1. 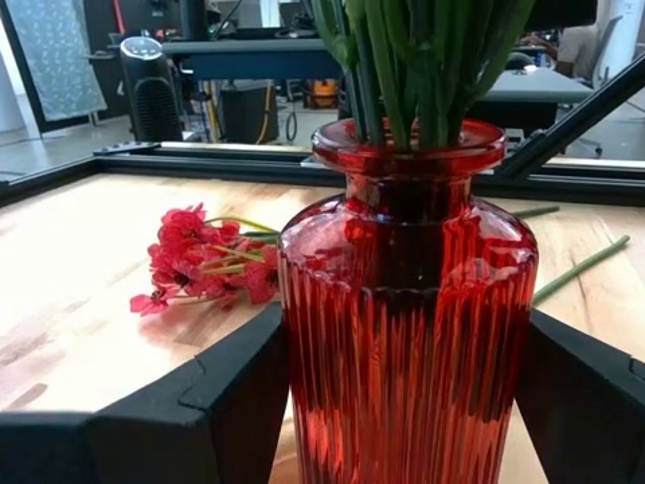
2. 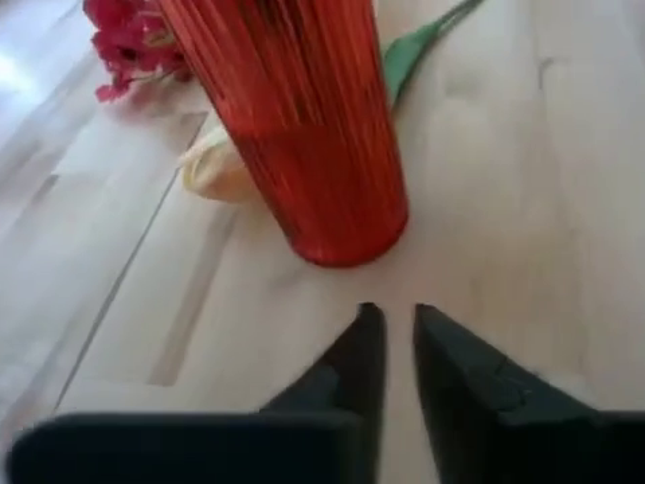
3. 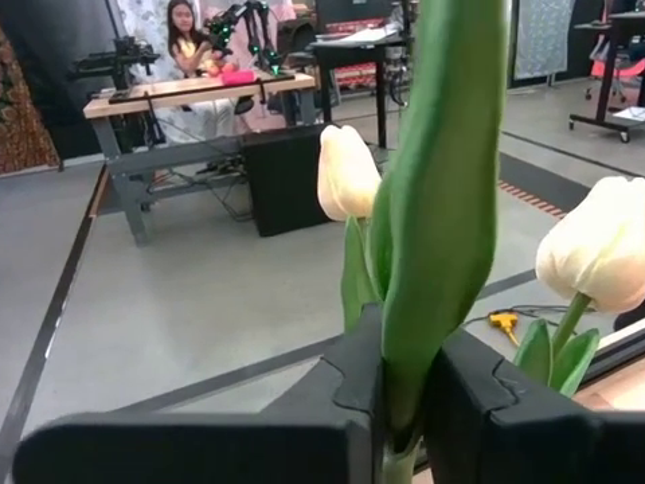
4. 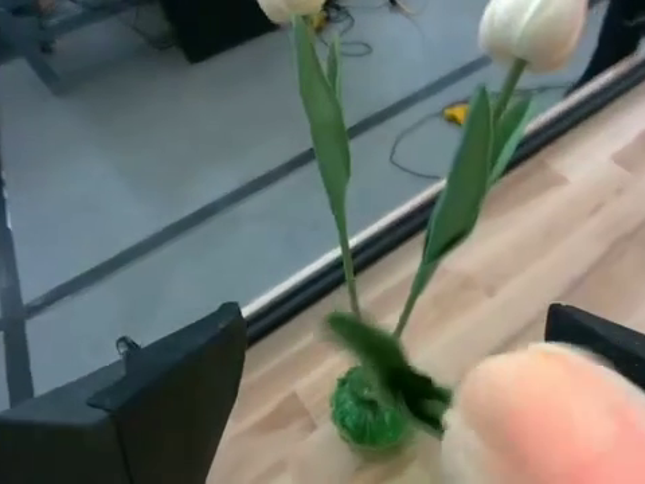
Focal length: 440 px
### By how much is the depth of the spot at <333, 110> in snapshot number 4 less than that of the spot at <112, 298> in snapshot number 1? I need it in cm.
8.2

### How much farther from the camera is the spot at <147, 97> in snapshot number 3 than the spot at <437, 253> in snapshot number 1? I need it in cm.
228.2

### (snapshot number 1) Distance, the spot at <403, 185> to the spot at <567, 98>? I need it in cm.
73.0

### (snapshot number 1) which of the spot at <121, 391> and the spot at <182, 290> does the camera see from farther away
spot at <182, 290>

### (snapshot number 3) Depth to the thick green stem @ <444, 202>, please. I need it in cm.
6.1

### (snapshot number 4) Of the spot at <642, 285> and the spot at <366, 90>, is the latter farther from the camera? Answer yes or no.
yes

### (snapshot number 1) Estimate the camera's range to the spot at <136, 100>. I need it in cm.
135.4

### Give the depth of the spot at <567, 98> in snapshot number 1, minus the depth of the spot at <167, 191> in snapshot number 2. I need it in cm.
44.3

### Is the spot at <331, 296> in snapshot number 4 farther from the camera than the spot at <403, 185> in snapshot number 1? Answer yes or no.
yes

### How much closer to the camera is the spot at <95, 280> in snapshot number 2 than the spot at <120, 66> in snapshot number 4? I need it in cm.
234.8

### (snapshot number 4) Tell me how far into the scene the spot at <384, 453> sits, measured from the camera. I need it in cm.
32.2

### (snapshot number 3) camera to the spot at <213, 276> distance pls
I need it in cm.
231.2

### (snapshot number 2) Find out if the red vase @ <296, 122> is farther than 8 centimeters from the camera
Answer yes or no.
yes

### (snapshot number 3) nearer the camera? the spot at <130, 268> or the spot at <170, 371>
spot at <170, 371>

